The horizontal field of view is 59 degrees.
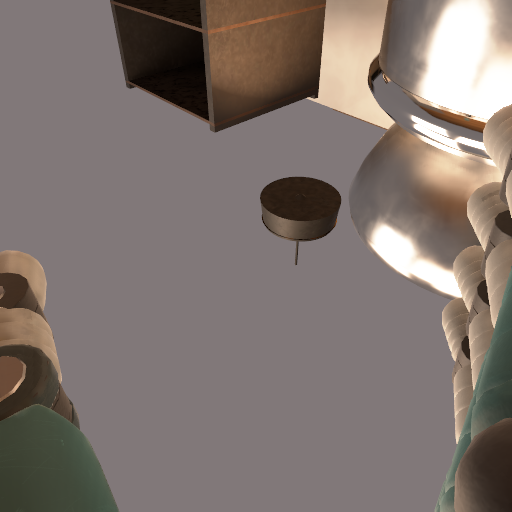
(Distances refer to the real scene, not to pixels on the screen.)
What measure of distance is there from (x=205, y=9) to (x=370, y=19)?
2.133m

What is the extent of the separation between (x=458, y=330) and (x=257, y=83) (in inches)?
113.07

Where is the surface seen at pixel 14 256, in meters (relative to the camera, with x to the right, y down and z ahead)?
(-0.073, 0.000, 0.136)

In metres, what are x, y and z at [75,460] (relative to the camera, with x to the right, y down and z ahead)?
(-0.033, 0.037, 0.082)

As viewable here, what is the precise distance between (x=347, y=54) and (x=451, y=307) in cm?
453.8

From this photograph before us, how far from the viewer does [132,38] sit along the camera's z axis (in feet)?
10.403

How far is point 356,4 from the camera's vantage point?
12.833 feet

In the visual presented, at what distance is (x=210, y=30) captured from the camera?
2.397m

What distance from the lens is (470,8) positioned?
63.4 centimetres

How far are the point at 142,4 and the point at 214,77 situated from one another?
83.8 cm

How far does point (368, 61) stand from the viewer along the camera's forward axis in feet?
13.354

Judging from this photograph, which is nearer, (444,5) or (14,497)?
(14,497)

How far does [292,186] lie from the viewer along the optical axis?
275.1 centimetres

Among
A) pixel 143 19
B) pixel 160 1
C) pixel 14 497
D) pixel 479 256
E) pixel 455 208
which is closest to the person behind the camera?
pixel 14 497

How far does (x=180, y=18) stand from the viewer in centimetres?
259.3

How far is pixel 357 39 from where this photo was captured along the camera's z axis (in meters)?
4.055

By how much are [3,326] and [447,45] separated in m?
0.753

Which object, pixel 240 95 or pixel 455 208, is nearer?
pixel 455 208

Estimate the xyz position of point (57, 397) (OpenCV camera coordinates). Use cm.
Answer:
(-4.4, 3.1, 9.9)

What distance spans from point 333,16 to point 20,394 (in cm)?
468.2

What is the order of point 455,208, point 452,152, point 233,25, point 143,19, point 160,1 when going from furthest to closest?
point 143,19 → point 160,1 → point 233,25 → point 455,208 → point 452,152

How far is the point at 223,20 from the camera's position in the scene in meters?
2.422

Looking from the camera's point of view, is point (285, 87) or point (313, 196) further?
point (285, 87)
